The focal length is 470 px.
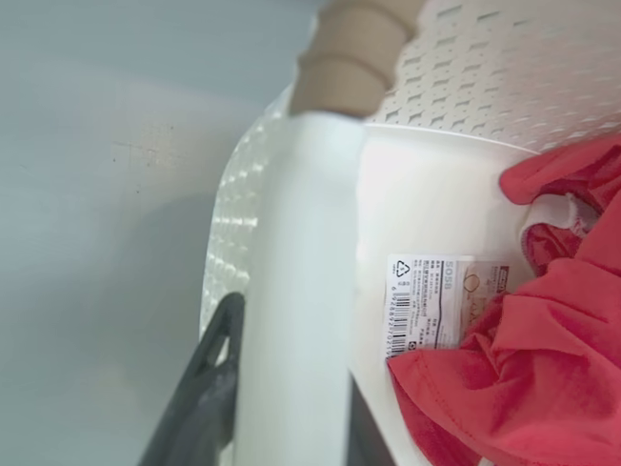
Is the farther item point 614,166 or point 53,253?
point 53,253

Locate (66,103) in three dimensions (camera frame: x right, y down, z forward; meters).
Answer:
(-0.176, -0.094, 0.330)

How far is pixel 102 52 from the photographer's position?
343 mm

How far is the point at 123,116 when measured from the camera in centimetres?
34.5

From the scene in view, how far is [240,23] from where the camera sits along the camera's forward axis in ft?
1.205

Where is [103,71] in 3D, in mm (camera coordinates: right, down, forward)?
(-152, -118, 341)

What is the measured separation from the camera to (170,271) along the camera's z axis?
1.164 ft

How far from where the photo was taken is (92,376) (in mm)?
331

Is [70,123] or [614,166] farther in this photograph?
[70,123]

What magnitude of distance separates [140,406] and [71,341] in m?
0.076

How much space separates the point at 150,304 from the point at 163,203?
0.079 meters

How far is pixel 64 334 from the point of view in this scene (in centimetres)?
32.2

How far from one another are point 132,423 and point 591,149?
1.154 ft

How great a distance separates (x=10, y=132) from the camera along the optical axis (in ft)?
1.024

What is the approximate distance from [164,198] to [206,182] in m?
0.036

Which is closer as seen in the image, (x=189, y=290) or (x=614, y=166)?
(x=614, y=166)

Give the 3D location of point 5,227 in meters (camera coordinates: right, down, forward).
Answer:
(-0.214, -0.005, 0.307)

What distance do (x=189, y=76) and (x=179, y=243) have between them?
0.419 ft

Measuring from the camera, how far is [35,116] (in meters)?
0.320

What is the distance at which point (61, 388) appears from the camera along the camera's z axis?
0.320m

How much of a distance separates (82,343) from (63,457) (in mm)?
91
